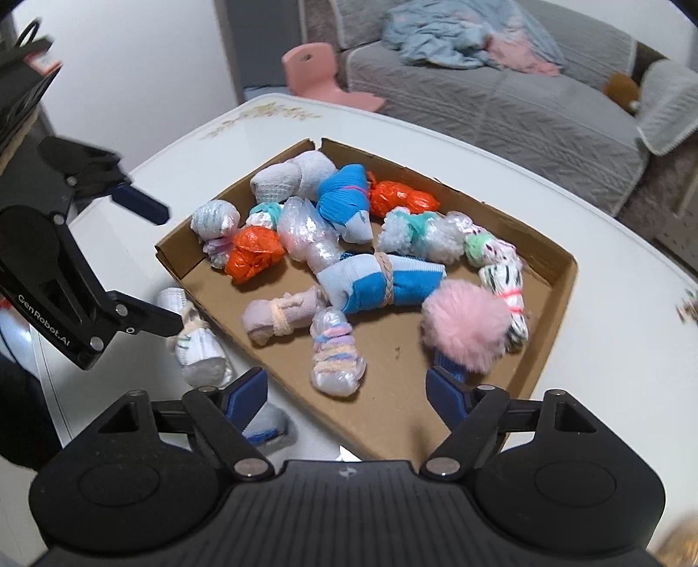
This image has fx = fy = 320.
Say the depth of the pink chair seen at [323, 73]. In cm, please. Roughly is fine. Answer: approx. 76 centimeters
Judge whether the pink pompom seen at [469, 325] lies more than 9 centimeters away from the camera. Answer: yes
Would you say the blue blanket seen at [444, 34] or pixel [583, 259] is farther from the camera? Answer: the blue blanket seen at [444, 34]
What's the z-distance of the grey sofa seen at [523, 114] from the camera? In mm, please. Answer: approx. 662 millimeters
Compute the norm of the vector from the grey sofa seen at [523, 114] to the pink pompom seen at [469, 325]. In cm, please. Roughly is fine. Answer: approx. 80 centimeters
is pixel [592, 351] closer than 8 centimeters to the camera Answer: no
